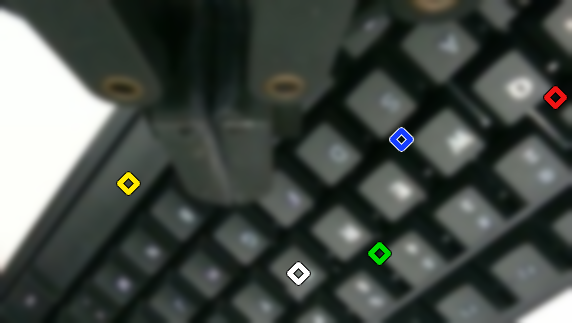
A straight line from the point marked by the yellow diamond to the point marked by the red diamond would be 0.118 metres long.
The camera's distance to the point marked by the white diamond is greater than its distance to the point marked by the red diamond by 0.026 metres.
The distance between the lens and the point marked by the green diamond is 0.134 metres.
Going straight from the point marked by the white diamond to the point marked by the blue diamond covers 0.049 metres.
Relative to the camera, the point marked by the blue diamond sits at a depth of 0.127 metres.
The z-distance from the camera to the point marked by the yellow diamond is 0.146 metres.
